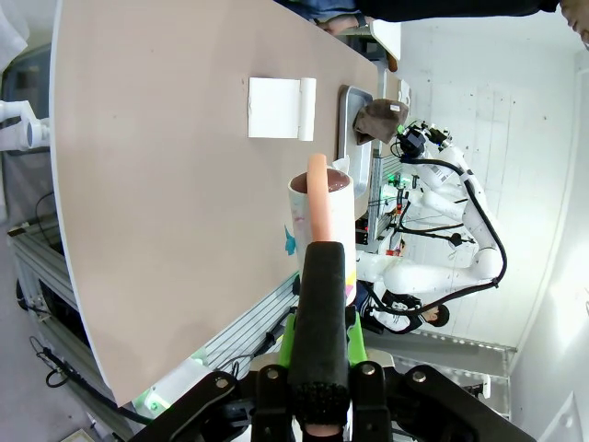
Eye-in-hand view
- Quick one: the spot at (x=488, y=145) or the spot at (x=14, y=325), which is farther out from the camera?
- I'd go with the spot at (x=488, y=145).
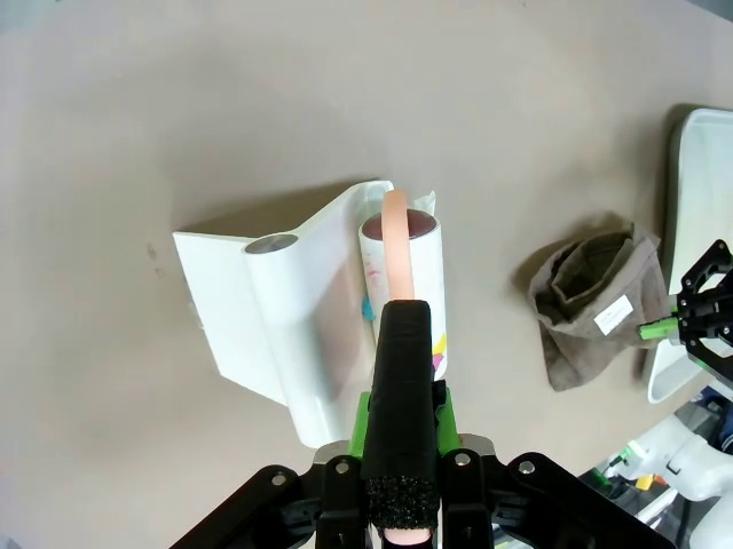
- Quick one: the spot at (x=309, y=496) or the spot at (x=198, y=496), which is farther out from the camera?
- I'd go with the spot at (x=198, y=496).
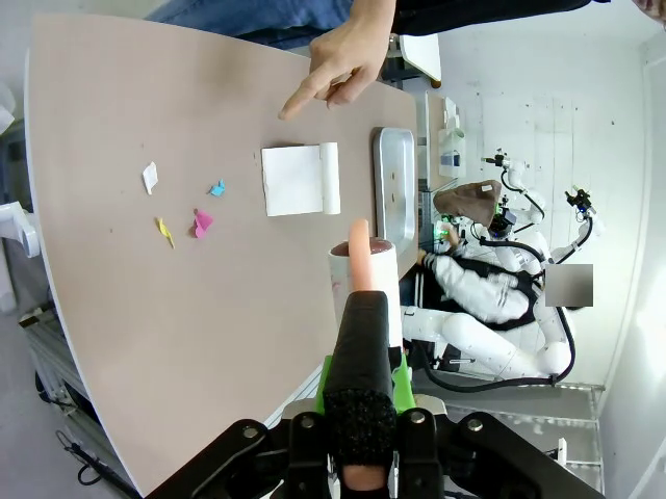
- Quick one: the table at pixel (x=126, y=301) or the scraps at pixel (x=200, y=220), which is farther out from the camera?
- I'd go with the scraps.
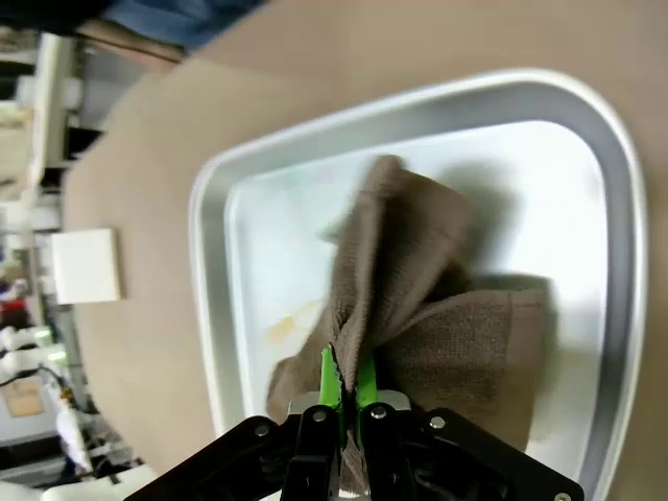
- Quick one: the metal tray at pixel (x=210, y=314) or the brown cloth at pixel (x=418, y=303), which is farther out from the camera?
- I'd go with the metal tray.
